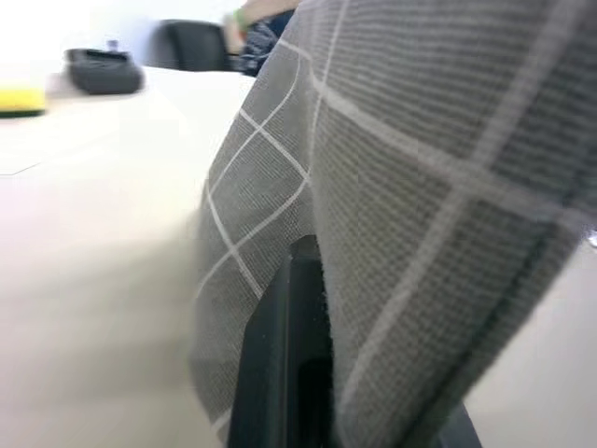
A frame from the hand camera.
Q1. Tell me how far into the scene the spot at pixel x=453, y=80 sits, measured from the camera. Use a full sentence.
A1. Measured from the camera, the spot at pixel x=453, y=80 is 2.2 inches away.

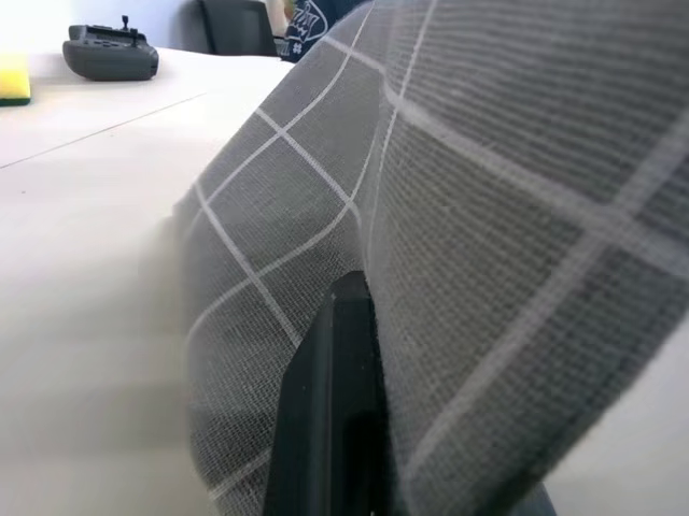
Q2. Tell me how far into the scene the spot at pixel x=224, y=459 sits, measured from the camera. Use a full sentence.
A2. Measured from the camera, the spot at pixel x=224, y=459 is 3.3 inches away.

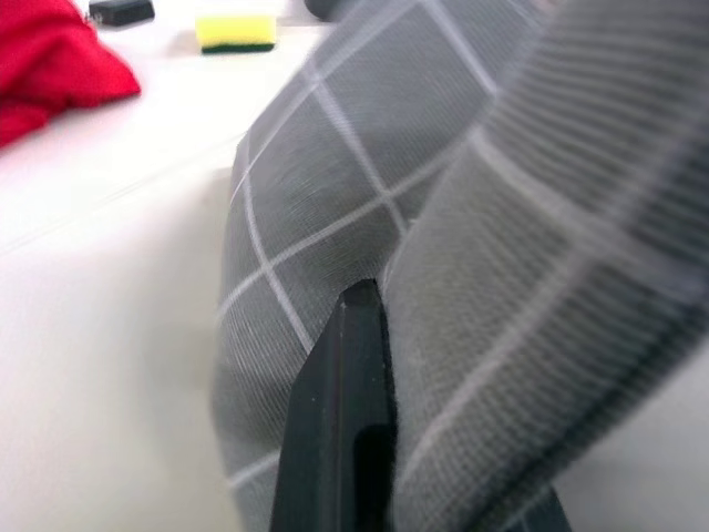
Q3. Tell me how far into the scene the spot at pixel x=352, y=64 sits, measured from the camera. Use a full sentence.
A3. Measured from the camera, the spot at pixel x=352, y=64 is 4.0 inches away.

